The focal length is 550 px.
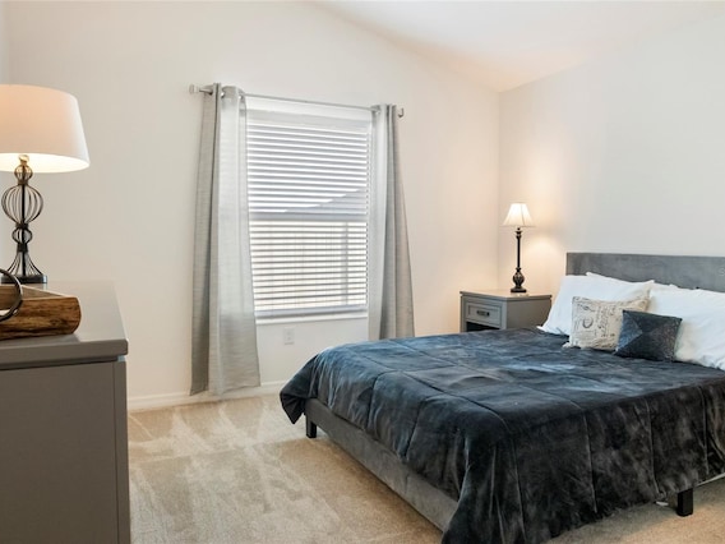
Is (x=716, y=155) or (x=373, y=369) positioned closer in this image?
(x=373, y=369)

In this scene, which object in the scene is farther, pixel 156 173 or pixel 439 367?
pixel 156 173

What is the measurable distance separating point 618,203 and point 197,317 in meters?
3.04

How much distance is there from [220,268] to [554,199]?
2.63 m

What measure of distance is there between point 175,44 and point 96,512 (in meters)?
3.58

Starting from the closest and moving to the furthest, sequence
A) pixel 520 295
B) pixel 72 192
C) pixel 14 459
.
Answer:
pixel 14 459 < pixel 72 192 < pixel 520 295

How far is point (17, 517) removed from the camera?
2.71 ft

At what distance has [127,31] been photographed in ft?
11.9

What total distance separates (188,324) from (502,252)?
2.77m

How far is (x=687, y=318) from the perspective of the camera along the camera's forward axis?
2.93 m

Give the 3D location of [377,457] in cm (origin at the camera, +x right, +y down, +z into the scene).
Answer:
(7, 85, 251)

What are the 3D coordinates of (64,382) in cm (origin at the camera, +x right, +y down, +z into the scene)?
(-46, 17, 85)

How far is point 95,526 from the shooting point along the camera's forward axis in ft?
2.85

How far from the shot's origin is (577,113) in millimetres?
4171

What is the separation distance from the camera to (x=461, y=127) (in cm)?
480

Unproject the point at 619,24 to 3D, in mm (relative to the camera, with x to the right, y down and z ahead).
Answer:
(1637, -1572, 3531)

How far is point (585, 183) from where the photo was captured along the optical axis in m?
4.13

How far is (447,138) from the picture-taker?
186 inches

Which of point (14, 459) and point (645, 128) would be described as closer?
point (14, 459)

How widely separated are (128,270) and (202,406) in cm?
107

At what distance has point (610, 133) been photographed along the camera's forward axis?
3915mm

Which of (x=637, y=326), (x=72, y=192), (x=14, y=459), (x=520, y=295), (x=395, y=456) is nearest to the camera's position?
(x=14, y=459)

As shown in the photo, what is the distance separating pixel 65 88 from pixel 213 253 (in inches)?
54.4
